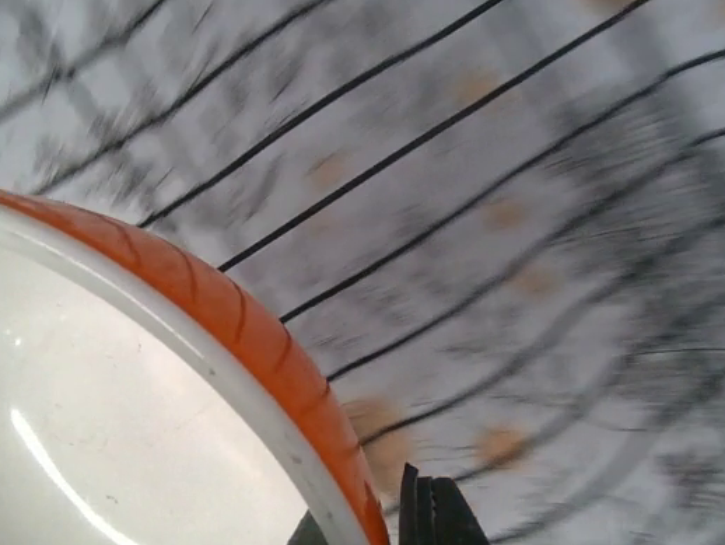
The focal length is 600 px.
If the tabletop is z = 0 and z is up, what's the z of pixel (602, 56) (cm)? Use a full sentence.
Relative to the tabletop, the height of pixel (602, 56) is 0.0 centimeters.
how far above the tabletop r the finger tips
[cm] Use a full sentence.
To bring its tips level with the tabletop, the hand must descend 13.7 centimeters.
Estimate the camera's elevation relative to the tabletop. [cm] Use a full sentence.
The camera is 22.8 centimeters above the tabletop.
